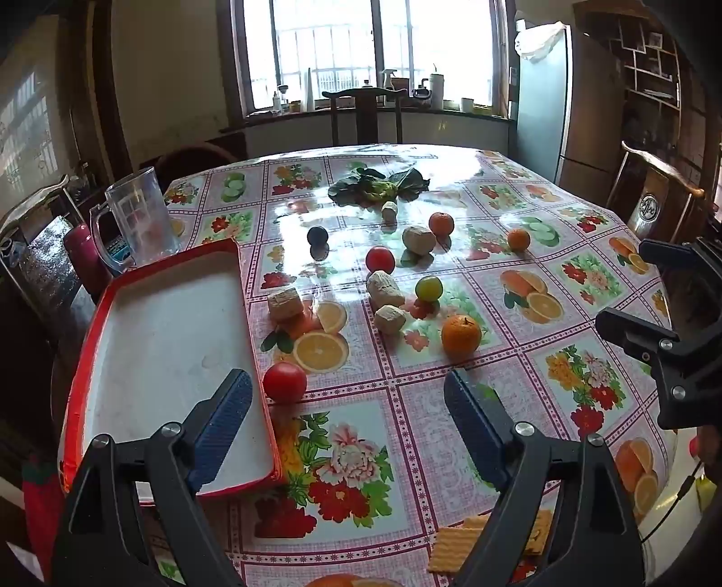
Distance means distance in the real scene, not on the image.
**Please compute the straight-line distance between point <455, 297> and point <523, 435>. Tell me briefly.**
roughly 8.8 inches

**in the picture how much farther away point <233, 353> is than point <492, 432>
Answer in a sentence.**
Point <233, 353> is 6.5 inches farther back.

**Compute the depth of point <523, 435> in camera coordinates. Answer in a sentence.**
It's roughly 2.5 inches from the lens.

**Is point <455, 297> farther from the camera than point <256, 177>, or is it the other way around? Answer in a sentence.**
I'd go with point <256, 177>.

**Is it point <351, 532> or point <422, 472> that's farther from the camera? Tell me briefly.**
Point <422, 472>.

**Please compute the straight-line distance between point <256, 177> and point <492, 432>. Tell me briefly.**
Looks like 21.8 inches.

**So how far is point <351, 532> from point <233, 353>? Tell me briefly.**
~7.0 inches

